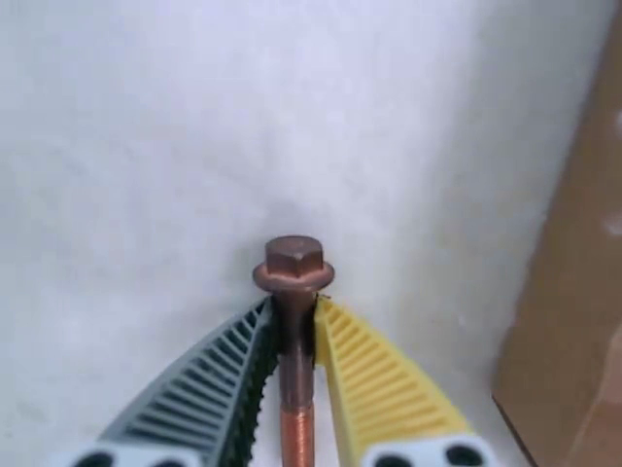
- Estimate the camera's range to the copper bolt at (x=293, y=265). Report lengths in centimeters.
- 11.7cm
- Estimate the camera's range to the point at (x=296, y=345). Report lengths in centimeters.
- 12.3cm
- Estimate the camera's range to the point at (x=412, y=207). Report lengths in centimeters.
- 12.8cm
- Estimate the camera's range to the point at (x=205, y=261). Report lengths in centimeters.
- 13.0cm
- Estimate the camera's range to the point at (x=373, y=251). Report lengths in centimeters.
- 13.0cm
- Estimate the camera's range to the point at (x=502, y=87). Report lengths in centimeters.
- 12.1cm
